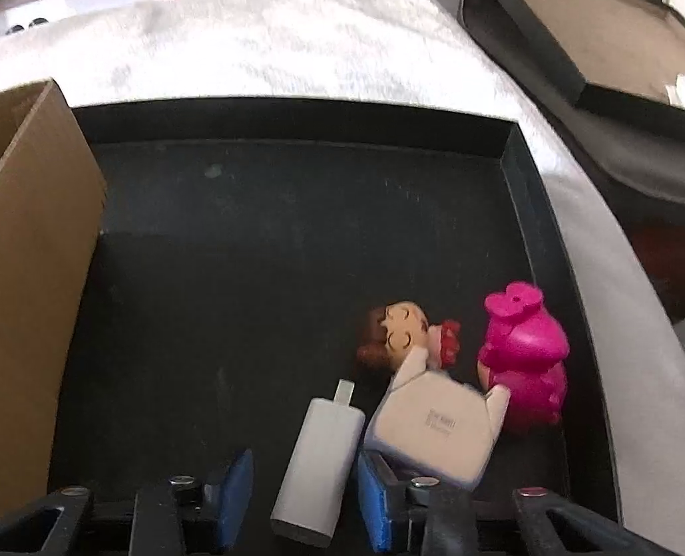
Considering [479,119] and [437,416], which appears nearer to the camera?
[437,416]

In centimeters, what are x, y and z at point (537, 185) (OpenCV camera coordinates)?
(9.8, -4.8, 23.4)

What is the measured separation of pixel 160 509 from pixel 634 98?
1.522 feet

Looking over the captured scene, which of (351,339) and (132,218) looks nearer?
(351,339)

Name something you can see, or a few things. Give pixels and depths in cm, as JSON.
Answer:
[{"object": "brown-haired doll", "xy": [399, 331], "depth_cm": 17.3}, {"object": "white charger", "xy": [319, 471], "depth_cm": 13.5}, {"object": "dark framed board", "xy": [592, 35], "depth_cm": 47.1}, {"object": "black tray", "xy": [292, 235], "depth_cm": 23.1}, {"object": "pink toy", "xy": [525, 361], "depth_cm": 15.0}, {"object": "white block", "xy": [435, 427], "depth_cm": 13.8}]

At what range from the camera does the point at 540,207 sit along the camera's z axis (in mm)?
229

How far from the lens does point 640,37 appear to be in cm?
50.6

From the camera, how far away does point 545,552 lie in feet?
0.206

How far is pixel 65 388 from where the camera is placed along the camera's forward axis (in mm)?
172

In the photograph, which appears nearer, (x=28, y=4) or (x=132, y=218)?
(x=132, y=218)

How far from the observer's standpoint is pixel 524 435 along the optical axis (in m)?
0.173

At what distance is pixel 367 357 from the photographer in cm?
17.2

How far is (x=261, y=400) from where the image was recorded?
0.579 feet

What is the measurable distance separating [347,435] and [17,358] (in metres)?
0.110

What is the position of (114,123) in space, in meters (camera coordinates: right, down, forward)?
(-0.133, -0.096, 0.264)

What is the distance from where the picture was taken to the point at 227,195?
24.6 centimetres

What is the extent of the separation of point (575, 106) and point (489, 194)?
0.205m

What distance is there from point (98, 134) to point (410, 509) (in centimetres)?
27.8
